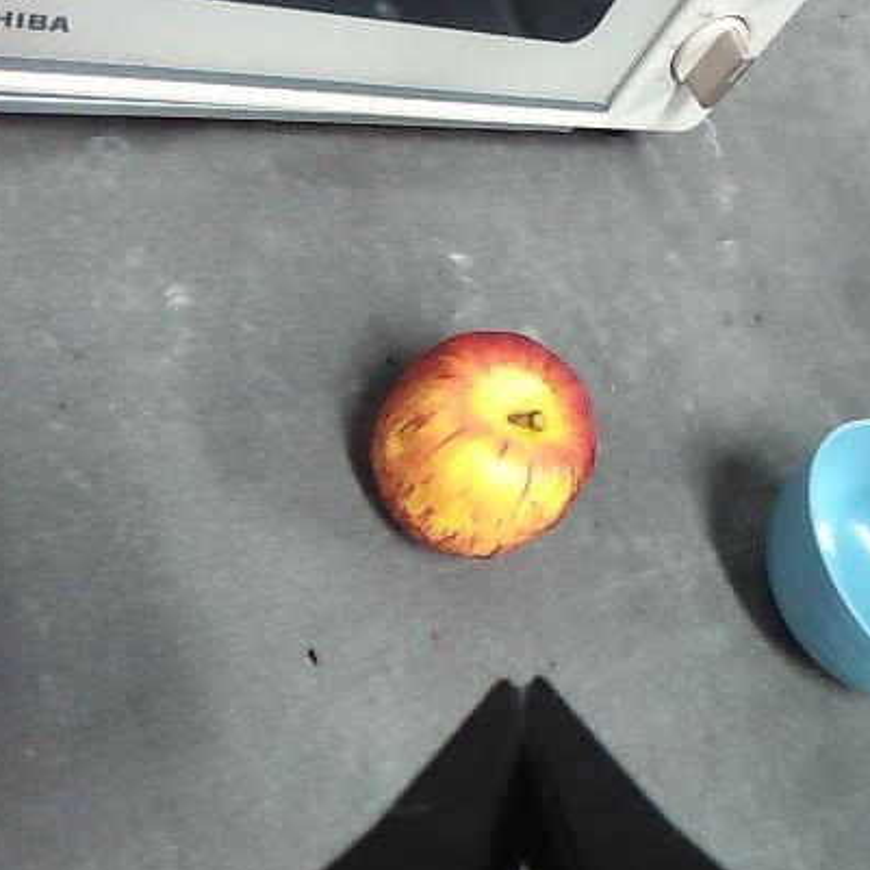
Q: In order to align with the cream-white TOSHIBA oven located at (625, 37), should the arm translate left or right?
A: Right.
Q: Is the apple located at (487, 428) on the gripper's right or left side?
A: Left.
Q: Forward distance along the gripper's pointing direction, fingertips to the apple located at (487, 428)?
A: 18.7 centimetres.
Q: From the tips of the fingers, how far forward along the approach axis is the cream-white TOSHIBA oven located at (625, 37)?
A: 35.9 centimetres.
Q: How far vertically does the cream-white TOSHIBA oven located at (625, 37) sit from the gripper's forward line, in the gripper's own frame?
A: Up by 9.6 centimetres.
